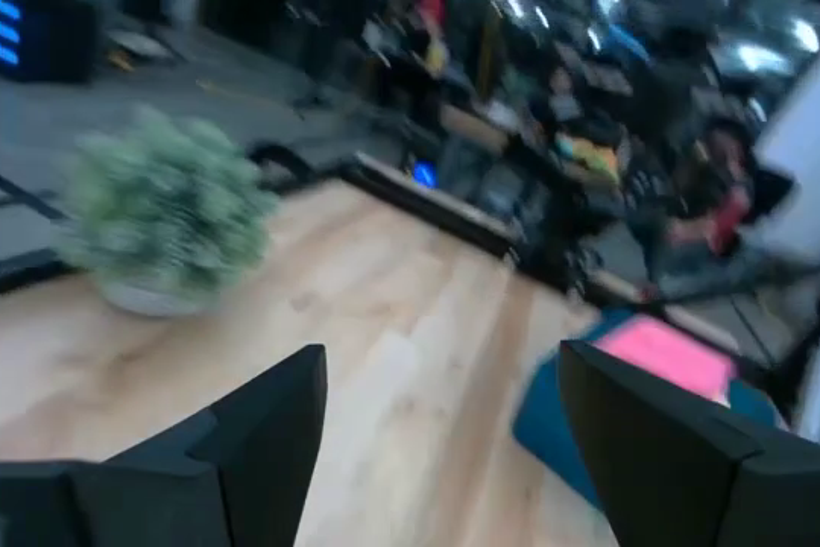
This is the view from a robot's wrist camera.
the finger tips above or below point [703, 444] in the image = above
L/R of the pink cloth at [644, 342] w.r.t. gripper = right
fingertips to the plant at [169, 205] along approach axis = 8.2 inches
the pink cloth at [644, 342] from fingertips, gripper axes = right 8.1 inches, down 5.6 inches, forward 11.3 inches
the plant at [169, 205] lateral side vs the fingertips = left
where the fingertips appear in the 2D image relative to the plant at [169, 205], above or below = below
